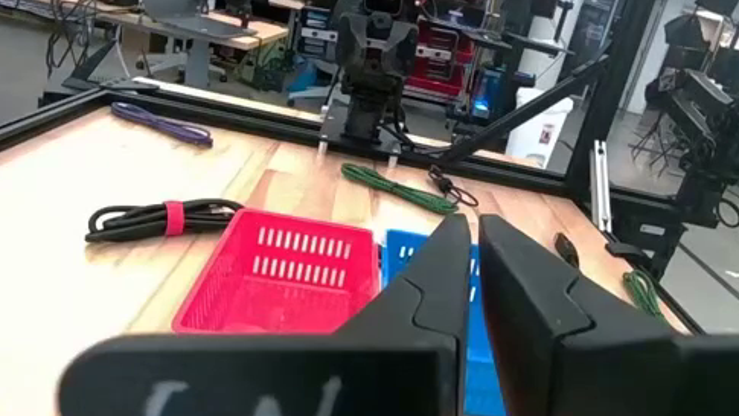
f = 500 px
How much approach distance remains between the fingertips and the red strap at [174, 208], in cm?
28.9

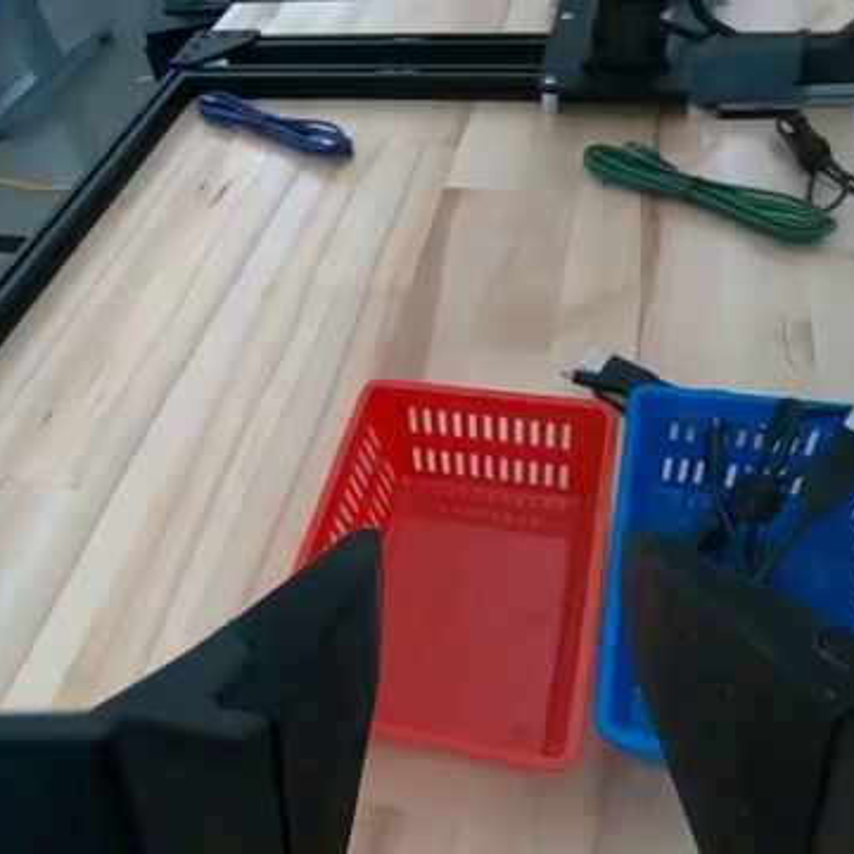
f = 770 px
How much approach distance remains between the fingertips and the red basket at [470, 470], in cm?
24.6

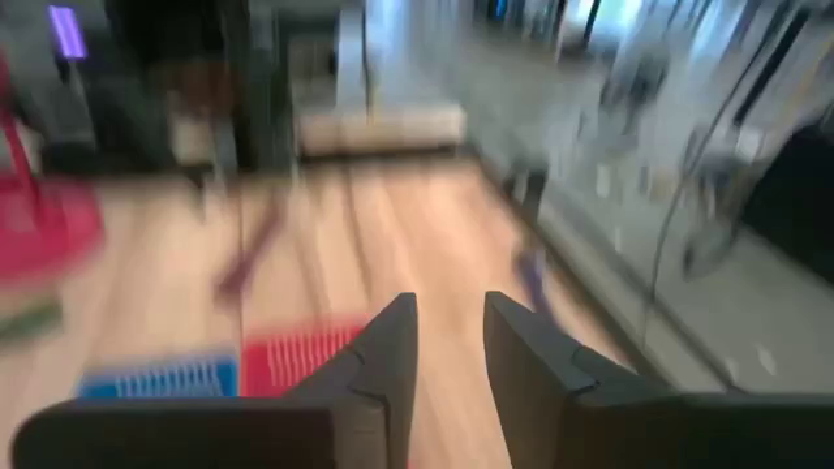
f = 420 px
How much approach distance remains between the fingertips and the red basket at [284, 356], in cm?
20.8

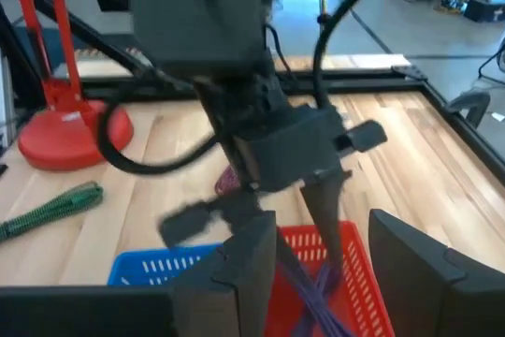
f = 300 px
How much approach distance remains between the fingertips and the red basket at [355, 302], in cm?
13.6

